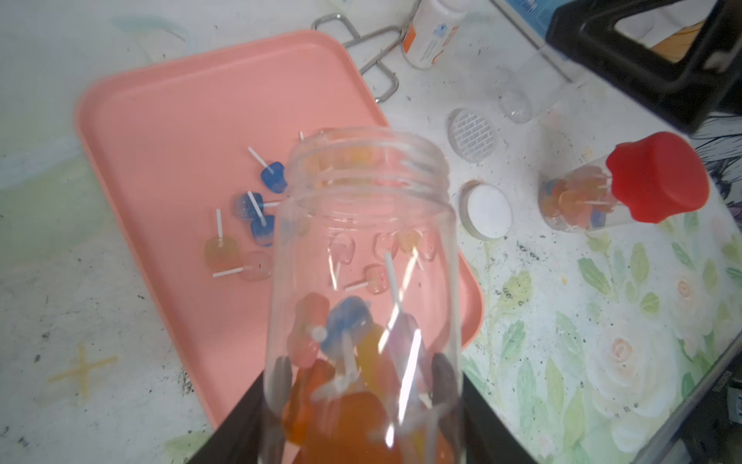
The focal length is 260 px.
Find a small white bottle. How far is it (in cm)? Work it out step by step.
Location: (439, 15)
Opposite edges: (412, 20), (452, 38)
Size in pixels = sqrt((452 - 412)**2 + (38 - 20)**2) = 44 px
Physical size ~ 4.4 cm
Distance = focal length * physical size / size in pixels = 260 * 4.4 / 44 = 26.0 cm
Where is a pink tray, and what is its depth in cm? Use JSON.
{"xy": [166, 120], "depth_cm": 20.8}
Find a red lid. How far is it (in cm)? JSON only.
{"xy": [661, 181], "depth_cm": 20.2}
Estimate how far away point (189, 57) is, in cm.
22.9
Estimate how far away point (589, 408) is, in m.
0.254
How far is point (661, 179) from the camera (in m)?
0.202
